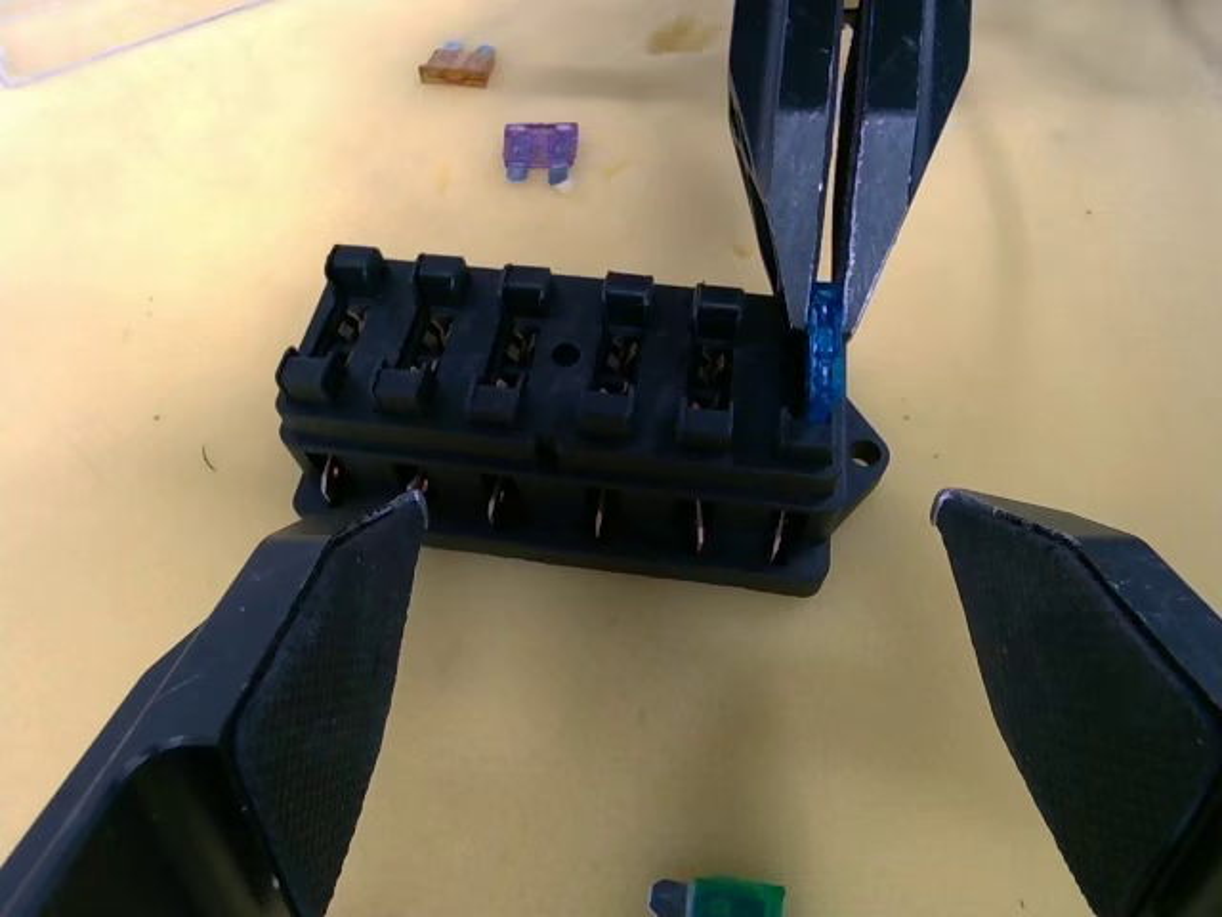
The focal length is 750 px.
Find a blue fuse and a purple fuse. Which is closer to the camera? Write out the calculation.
Blue fuse: at (825, 316), depth ≈ 11.5 cm
Purple fuse: at (531, 144), depth ≈ 19.9 cm
Compare the depths: 11.5 < 19.9
Closer to the camera: blue fuse
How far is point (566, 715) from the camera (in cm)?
12.7
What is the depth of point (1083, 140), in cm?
19.8
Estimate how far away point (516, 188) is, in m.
0.196
